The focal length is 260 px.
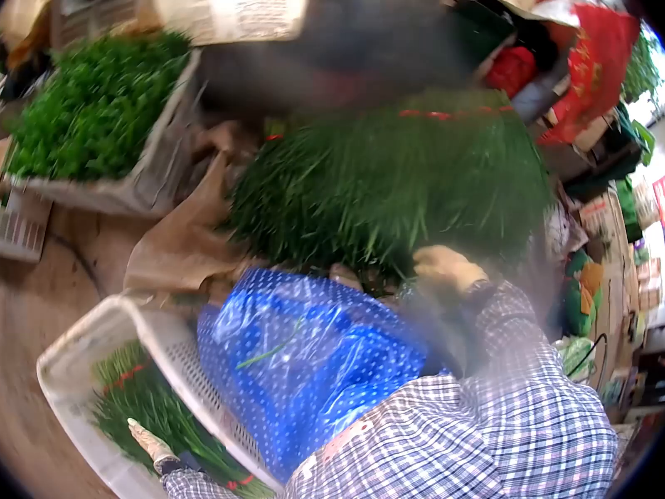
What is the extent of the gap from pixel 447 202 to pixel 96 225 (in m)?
1.14

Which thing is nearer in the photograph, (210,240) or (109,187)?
(109,187)

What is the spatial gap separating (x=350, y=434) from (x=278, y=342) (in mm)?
188

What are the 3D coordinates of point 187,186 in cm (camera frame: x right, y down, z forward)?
(-42.2, -18.0, 64.4)

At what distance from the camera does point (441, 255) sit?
1.527ft

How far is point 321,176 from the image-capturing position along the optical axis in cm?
65.9

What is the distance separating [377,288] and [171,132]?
742 mm

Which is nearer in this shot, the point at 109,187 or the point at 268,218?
the point at 109,187

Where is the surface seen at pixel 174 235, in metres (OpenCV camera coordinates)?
(-0.449, -0.036, 0.627)

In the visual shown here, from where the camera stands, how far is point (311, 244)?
0.68 metres

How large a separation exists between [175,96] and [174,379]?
0.59m

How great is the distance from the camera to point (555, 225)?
1093 mm

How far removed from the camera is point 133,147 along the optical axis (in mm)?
340

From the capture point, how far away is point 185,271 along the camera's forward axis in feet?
2.01

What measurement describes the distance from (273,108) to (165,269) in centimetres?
59.8

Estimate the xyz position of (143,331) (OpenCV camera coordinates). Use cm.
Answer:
(-32.5, 15.0, 33.7)

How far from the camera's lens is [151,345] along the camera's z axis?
0.34 meters

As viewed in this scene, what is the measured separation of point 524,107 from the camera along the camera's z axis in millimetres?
536

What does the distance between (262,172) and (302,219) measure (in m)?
0.21

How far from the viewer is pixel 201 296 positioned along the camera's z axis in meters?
0.69
